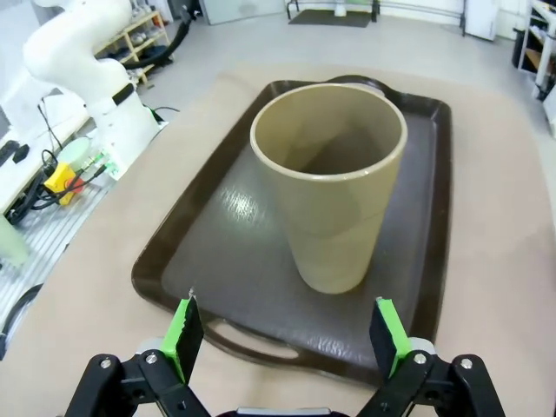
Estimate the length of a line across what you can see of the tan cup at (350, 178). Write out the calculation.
Physical size ≈ 7.2 cm
Edges: (278, 206), (400, 160)
Size in the image = sqrt((400 - 278)^2 + (206 - 160)^2) = 130 px
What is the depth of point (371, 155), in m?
0.214
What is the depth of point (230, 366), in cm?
25.0
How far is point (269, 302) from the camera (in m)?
0.281
